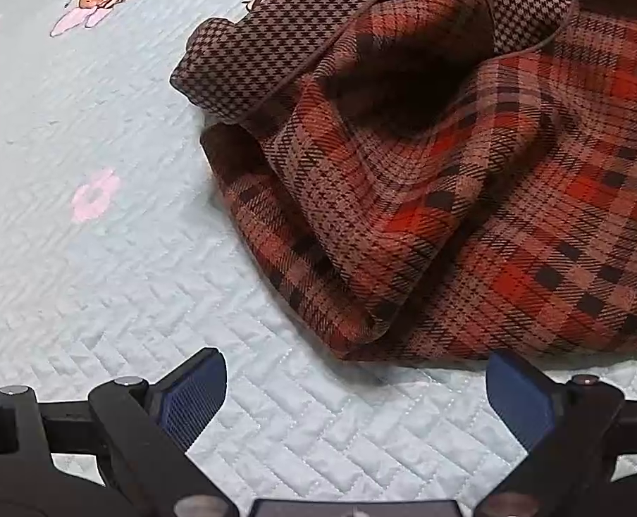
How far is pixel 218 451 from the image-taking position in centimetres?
27.5

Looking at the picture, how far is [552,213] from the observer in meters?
0.250

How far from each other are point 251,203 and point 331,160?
10.1cm

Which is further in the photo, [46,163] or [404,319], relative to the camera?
[46,163]

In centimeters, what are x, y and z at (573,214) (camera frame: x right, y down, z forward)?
(12.9, -2.1, 24.5)

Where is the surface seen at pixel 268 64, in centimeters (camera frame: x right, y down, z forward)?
(-2.8, -10.3, 26.6)

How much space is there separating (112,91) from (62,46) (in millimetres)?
162

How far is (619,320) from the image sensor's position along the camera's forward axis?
206 mm

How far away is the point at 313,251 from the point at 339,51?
0.103 meters

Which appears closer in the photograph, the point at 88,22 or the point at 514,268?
the point at 514,268

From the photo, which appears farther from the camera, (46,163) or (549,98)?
(46,163)

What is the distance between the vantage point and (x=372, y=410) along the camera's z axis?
10.18 inches

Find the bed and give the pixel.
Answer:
(82,146)

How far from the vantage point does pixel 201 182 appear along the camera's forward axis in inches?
14.42

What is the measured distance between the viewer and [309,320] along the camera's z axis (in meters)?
0.264

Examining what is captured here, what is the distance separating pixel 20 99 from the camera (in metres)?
0.509

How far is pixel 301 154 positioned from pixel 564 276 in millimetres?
132

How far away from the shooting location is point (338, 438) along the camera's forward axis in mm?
258
